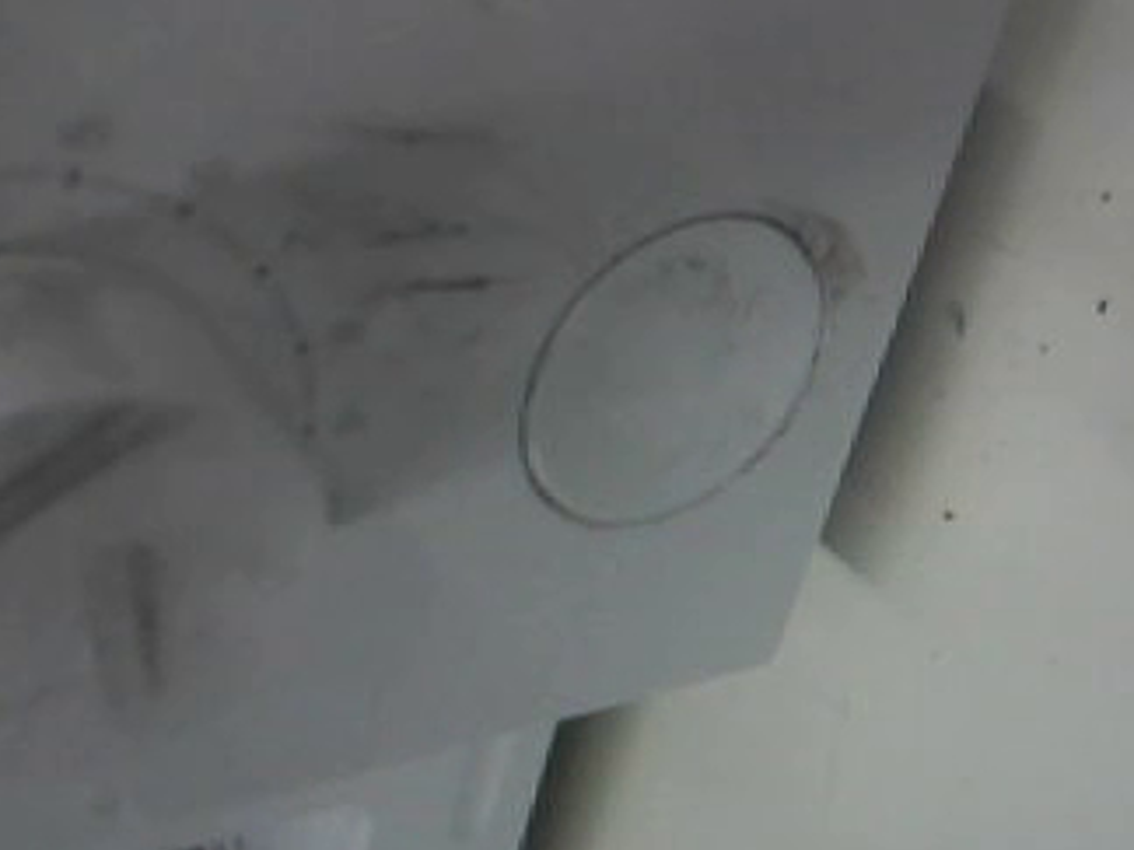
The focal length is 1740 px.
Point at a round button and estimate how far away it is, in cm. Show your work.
Location: (673, 369)
Endpoints: (547, 498), (800, 246)
Apparent size = √((800 − 547)² + (498 − 246)²) = 357 px
Real size ≈ 3.5 cm
Distance from the camera = focal length × real size / apparent size = 1740 × 3.5 / 357 = 17.1 cm
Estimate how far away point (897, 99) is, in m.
0.167
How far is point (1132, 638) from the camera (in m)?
0.193
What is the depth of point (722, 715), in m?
0.254
